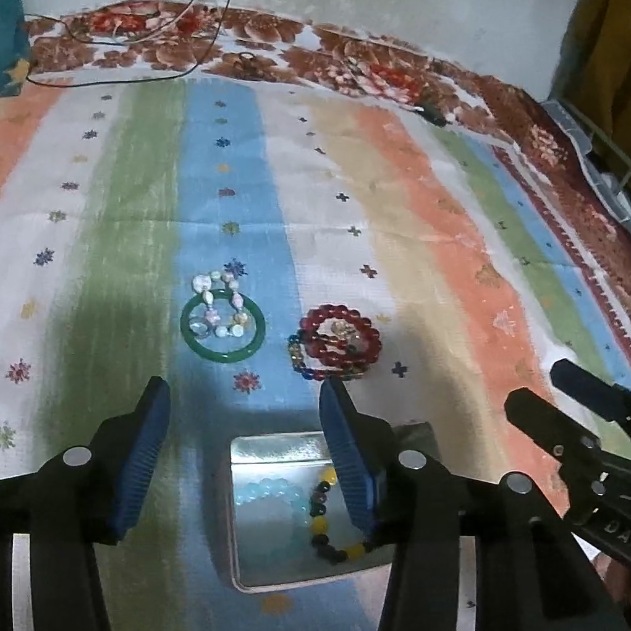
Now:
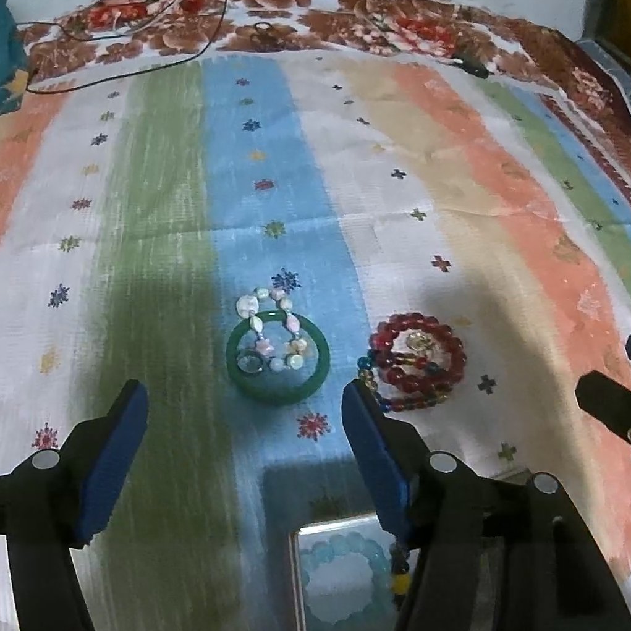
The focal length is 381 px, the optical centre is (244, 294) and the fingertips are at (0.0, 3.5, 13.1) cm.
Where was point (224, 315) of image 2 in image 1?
[182, 289]
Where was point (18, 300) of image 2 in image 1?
[5, 257]
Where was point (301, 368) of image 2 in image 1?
[241, 336]
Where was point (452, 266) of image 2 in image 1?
[378, 274]
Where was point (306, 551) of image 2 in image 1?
[239, 488]
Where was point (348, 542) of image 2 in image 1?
[275, 485]
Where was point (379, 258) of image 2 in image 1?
[315, 260]
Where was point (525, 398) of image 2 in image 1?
[435, 386]
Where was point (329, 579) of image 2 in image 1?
[256, 514]
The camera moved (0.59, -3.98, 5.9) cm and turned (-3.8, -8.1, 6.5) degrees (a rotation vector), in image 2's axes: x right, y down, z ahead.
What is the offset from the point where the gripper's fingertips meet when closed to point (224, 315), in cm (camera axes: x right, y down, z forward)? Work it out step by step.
In image 1: (182, 289)
Lens distortion: small
Corrected for the turn = (182, 289) rotated by (3.8, 8.1, -6.5) degrees = (235, 268)
Shift in y = 268 - 315 = -47 px
Pixels from centre = 268 - 294 = -26 px
Depth = (focal length × move down - pixels from centre × move ahead) / shift = (381 × (-3.98) - (-26) × 5.9) / (-47) = (-1516.38 - (-153.4)) / (-47) = -1362.98 / (-47) = 29.0 cm
Right of the camera = (x - centre x) × depth / focal length = (224 - 244) × 29.0 / 381 = -1.5 cm
Down from the camera = (y - centre y) × depth / focal length = (315 - 294) × 29.0 / 381 = 1.6 cm
Offset = (right, down, depth) - fingertips = (-1.5, 1.6, 29.0) - (0.0, 3.5, 13.1) = (-1.5, -1.9, 15.9) cm
Between the fingers? no
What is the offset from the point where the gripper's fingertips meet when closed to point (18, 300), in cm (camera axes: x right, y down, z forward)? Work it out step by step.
In image 1: (5, 257)
Lens distortion: too large to triangulate
Depth ≈ 29.0 cm
Right of the camera ≈ -19.7 cm
Down from the camera ≈ 0.6 cm
Offset = (right, down, depth) - fingertips = (-19.7, 0.6, 29.0) - (0.0, 3.5, 13.1) = (-19.7, -2.9, 15.9) cm
Between the fingers? no
